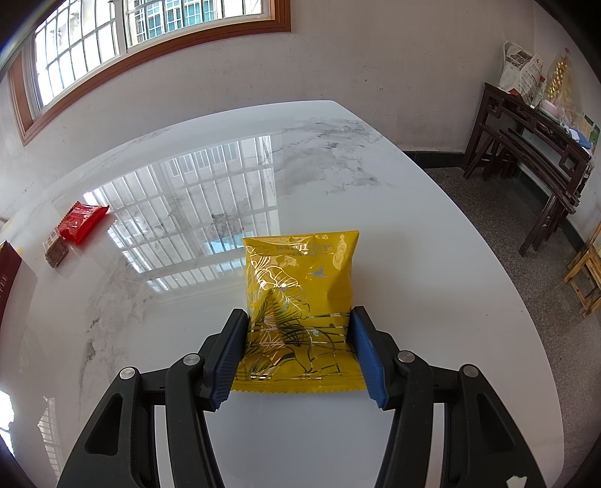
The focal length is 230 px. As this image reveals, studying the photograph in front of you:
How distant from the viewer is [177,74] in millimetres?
645

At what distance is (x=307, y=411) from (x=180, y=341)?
0.082 meters

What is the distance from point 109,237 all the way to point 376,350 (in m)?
0.244

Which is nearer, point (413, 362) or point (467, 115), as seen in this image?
point (413, 362)

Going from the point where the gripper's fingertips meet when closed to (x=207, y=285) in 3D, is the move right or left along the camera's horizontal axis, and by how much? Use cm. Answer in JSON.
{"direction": "left", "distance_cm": 6.1}

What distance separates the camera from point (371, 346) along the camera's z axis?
79 mm

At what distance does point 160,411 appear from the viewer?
0.290ft

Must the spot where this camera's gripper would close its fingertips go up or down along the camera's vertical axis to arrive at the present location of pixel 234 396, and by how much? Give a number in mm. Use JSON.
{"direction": "down", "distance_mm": 36}

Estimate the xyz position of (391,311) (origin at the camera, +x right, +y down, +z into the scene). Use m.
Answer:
(0.055, 0.034, 0.128)

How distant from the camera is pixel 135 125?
2.399 ft

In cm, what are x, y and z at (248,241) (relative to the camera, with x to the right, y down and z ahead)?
(-2.9, -0.7, 12.9)

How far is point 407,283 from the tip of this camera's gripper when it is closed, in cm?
7.3

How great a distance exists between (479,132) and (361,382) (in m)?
1.949

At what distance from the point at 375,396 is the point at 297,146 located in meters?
0.268

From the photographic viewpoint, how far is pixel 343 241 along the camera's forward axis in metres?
0.120

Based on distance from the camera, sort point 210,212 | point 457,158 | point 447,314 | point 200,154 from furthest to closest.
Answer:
point 457,158 > point 200,154 > point 210,212 > point 447,314

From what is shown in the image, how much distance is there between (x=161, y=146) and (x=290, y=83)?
81.3 centimetres

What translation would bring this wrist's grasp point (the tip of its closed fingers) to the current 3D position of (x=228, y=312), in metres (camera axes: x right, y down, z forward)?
(-0.043, -0.003, 0.000)

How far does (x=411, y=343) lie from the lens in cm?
11.5

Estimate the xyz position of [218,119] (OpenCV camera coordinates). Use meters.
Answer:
(-0.151, -0.255, 0.363)

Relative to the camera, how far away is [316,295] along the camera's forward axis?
0.103 meters

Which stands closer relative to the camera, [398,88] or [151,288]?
[151,288]

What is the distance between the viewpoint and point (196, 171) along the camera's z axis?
235 millimetres

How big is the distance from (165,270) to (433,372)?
0.171 m

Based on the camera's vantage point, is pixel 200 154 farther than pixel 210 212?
Yes

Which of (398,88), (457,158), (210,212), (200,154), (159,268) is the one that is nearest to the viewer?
(159,268)

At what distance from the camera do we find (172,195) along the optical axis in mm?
208
